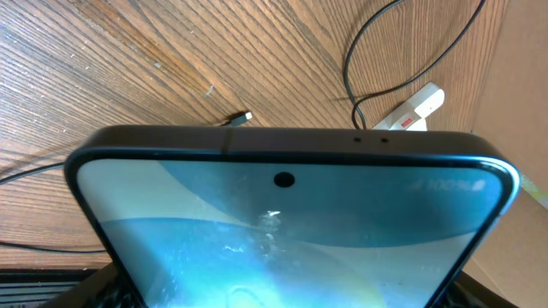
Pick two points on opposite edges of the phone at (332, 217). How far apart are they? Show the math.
Actual span ~ 7.9 cm
Edges: (87, 215), (498, 220)
Apparent span = sqrt((498 - 87)**2 + (220 - 215)**2) = 411 px
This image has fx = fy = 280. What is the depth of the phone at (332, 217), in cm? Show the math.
Distance from the camera = focal length * actual span / apparent span = 280 * 7.9 / 411 = 5.4 cm
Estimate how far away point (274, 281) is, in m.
0.07
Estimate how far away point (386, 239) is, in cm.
5.5
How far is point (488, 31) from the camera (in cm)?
43.5
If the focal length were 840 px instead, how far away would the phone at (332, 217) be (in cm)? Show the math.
Distance from the camera = focal length * actual span / apparent span = 840 * 7.9 / 411 = 16.1 cm
